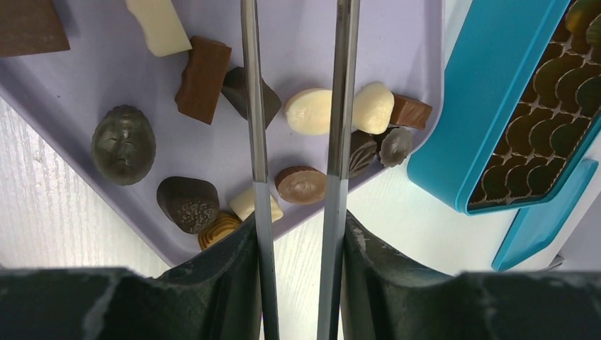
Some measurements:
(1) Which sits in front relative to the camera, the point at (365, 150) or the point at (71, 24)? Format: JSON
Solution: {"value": "point at (71, 24)"}
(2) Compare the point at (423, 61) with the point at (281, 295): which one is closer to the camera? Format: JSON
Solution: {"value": "point at (423, 61)"}
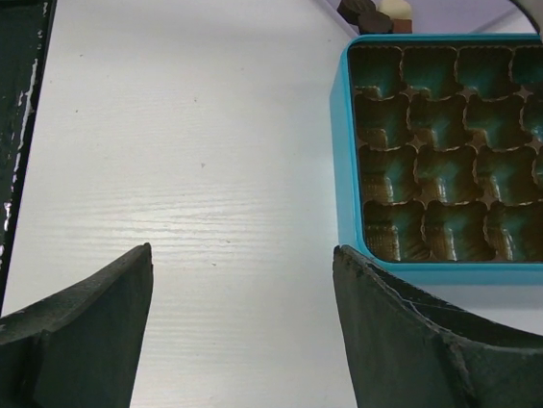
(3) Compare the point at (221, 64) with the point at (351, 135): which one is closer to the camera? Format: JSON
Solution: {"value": "point at (351, 135)"}
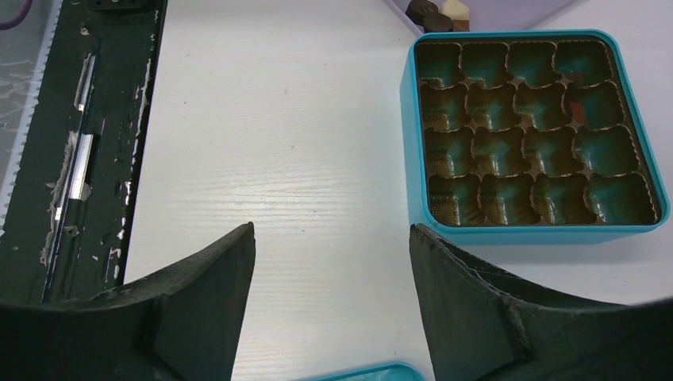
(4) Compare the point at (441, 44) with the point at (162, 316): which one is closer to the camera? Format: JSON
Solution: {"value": "point at (162, 316)"}
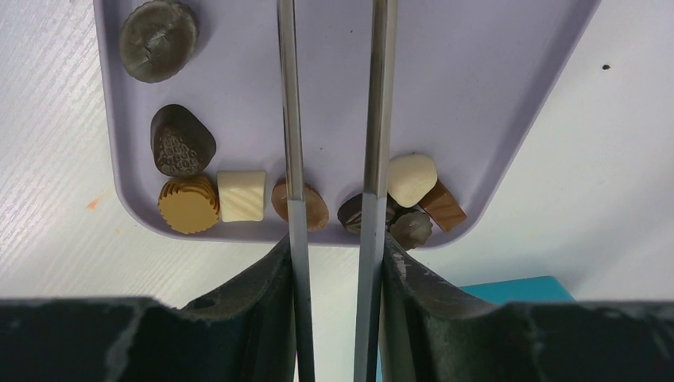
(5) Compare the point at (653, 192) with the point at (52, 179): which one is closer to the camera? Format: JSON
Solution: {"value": "point at (52, 179)"}
